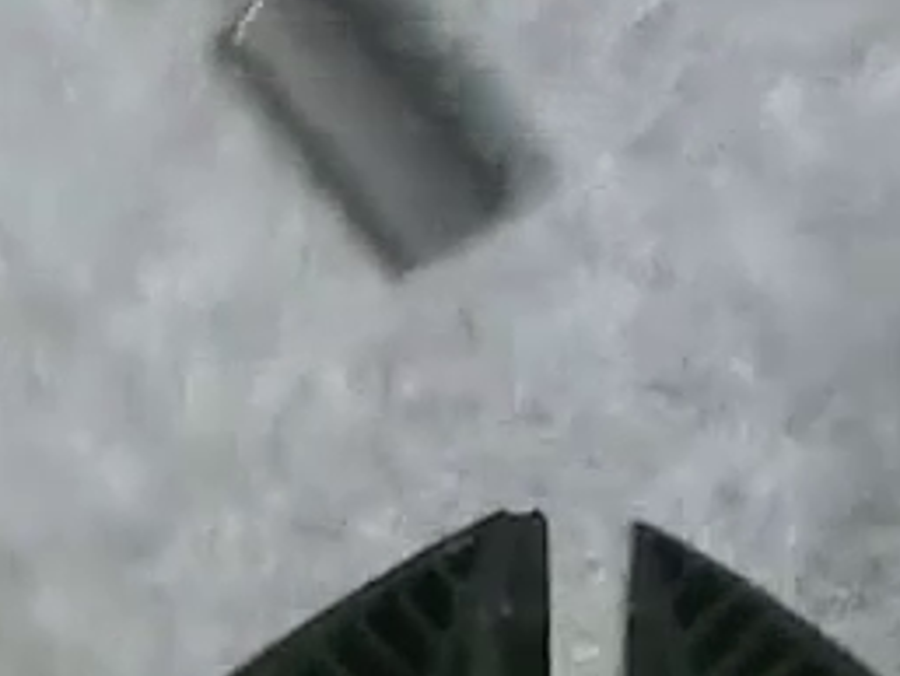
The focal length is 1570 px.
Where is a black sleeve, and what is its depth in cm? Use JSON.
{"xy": [376, 113], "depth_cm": 18.6}
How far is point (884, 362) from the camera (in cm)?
20.8
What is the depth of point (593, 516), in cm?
20.7
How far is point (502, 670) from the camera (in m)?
0.118
